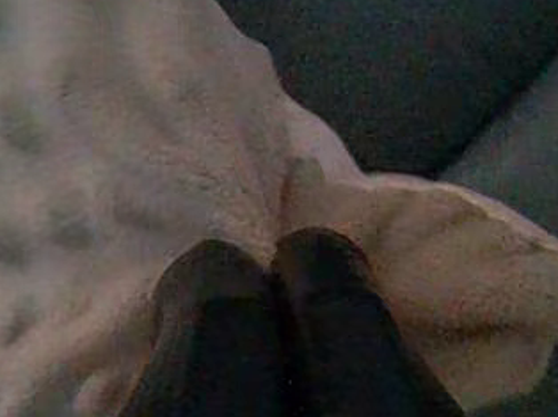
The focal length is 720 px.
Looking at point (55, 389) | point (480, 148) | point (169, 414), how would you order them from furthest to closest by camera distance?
point (480, 148) > point (55, 389) > point (169, 414)

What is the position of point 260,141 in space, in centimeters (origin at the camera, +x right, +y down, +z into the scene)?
(-0.3, -1.0, 10.7)

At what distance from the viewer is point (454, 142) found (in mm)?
620

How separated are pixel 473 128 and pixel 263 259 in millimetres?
547

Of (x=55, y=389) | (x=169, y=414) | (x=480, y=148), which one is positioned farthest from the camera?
(x=480, y=148)

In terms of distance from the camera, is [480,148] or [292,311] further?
[480,148]

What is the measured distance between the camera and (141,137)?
0.100 m

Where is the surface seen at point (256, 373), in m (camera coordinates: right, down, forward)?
(-0.002, 0.015, 0.066)

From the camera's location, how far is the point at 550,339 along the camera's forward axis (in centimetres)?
12.2

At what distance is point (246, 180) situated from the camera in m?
0.103

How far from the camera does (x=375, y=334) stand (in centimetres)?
7.1

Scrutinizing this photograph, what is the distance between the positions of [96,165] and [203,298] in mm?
34

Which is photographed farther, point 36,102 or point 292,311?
point 36,102

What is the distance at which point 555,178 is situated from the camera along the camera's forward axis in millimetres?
593

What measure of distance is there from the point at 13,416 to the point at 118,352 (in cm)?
2.0

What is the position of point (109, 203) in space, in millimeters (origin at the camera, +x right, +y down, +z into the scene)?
(-24, -1, 99)

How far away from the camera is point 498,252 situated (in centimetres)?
10.1

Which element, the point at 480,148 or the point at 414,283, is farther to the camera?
the point at 480,148

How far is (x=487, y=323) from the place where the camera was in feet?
0.355

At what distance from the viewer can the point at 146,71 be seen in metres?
0.101

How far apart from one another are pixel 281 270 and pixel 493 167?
1.807 feet

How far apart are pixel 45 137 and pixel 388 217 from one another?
0.167 feet

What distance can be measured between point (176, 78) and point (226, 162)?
0.55 inches
